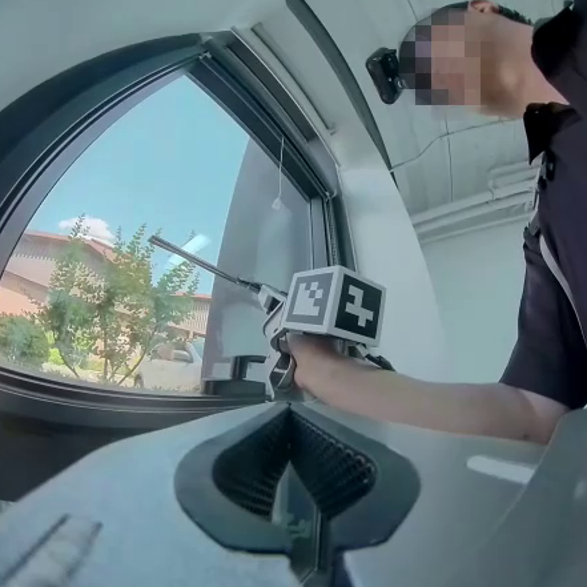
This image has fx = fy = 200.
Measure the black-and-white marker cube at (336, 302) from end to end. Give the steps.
Actual size ~ 9.8 cm
Edge pixels: (288, 292), (382, 312)
Size in the image = sqrt((382 - 288)**2 + (312 - 292)**2) = 96 px
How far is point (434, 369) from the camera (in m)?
0.44
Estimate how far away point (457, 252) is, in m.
1.68
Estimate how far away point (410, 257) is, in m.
0.56
